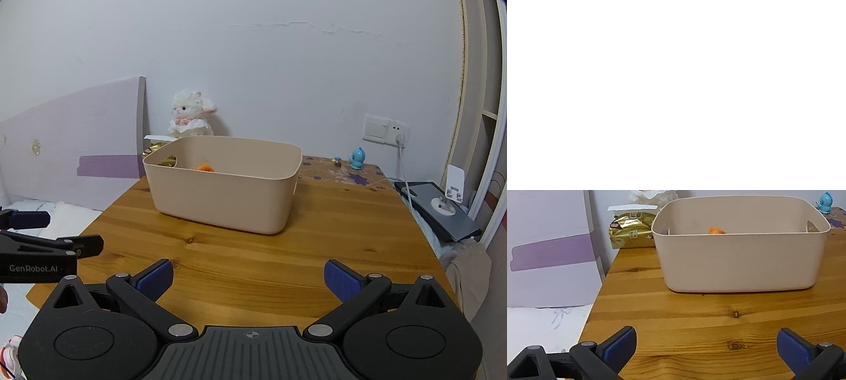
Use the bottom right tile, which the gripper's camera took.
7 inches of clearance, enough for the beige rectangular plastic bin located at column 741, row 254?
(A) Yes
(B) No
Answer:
B
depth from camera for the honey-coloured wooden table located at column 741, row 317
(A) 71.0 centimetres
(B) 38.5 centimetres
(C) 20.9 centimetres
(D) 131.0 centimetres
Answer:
B
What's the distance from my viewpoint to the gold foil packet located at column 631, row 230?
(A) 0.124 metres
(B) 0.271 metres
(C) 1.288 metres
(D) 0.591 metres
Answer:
D
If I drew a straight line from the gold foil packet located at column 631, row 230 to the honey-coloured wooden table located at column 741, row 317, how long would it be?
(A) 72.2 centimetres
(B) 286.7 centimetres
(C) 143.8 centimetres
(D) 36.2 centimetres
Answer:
D
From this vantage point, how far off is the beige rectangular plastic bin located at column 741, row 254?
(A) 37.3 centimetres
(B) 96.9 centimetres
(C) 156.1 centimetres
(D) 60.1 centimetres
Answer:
A
